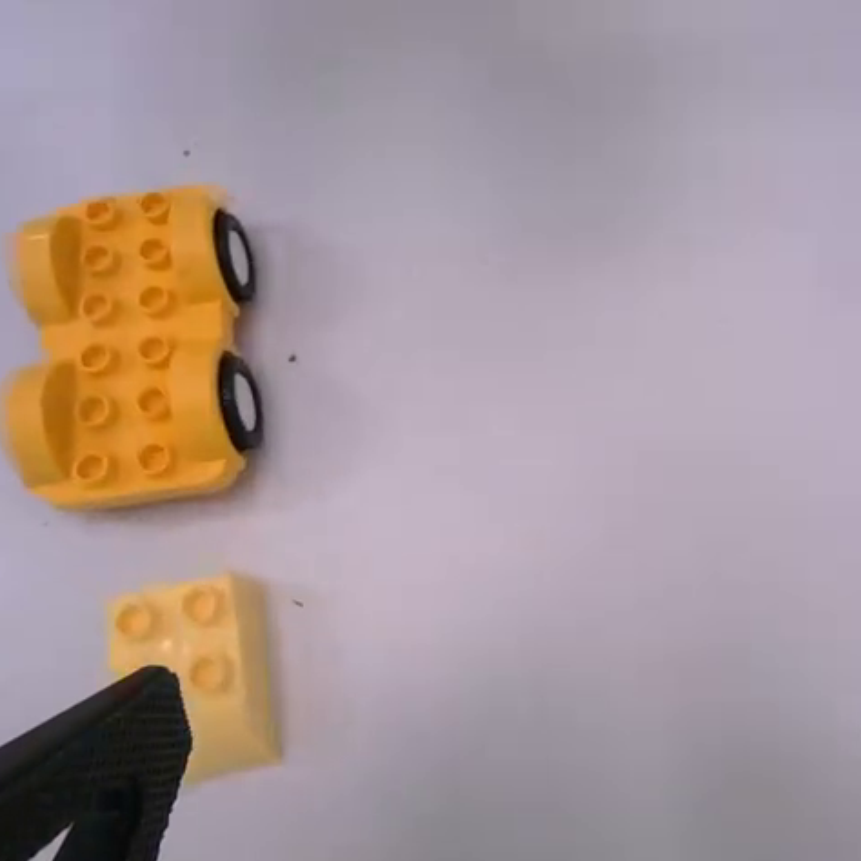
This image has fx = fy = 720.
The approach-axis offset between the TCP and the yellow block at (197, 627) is 6.8 cm.
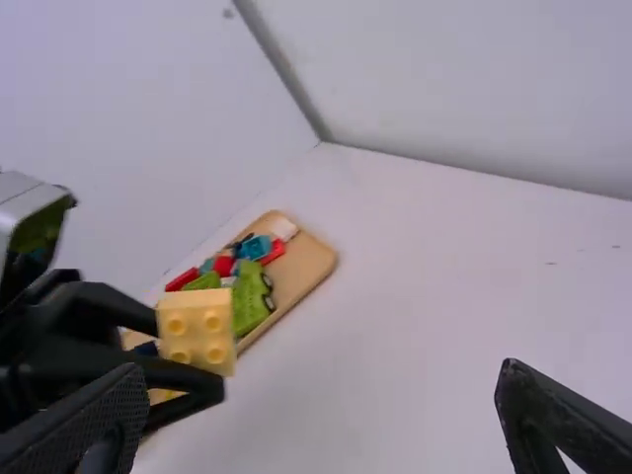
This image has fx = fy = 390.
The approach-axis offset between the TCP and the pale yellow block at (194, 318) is 7.3 cm.
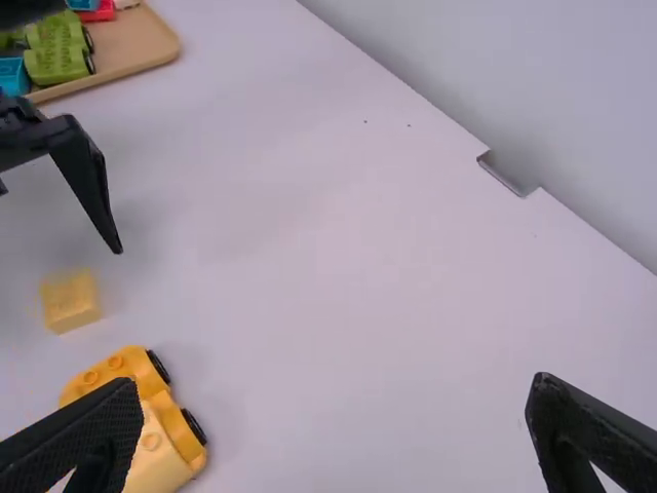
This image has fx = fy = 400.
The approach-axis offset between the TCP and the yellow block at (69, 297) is 17.6 cm.
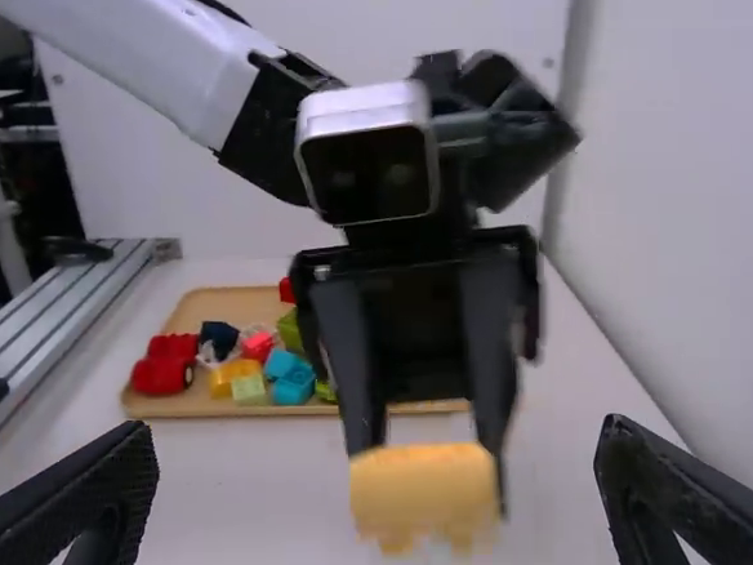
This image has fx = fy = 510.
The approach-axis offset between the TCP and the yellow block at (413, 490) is 1.0 cm.
